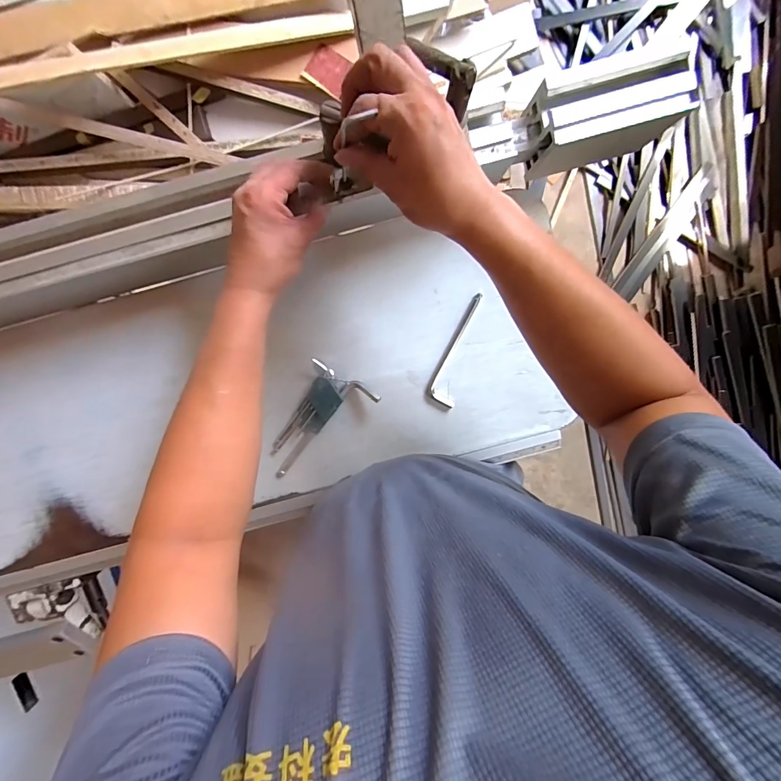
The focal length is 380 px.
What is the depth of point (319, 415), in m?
0.507
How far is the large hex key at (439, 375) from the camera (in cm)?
51.3
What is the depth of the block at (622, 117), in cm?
44.3
